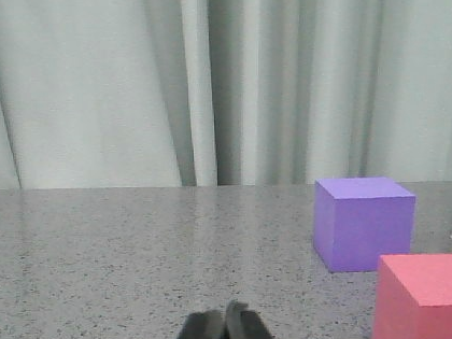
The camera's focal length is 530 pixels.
How wide should I open the fingers to get around the purple cube? Tell me briefly.
The purple cube: about 8.0 cm.
